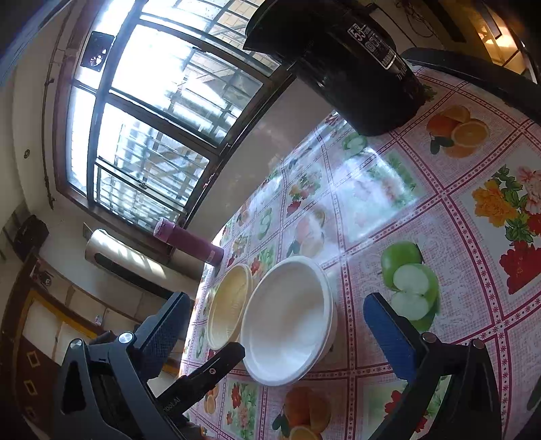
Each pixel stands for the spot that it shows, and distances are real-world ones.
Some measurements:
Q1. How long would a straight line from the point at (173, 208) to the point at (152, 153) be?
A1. 532 mm

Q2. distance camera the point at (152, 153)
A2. 1333 mm

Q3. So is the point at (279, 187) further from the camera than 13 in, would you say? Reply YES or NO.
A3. YES

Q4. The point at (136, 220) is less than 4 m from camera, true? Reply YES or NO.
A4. YES

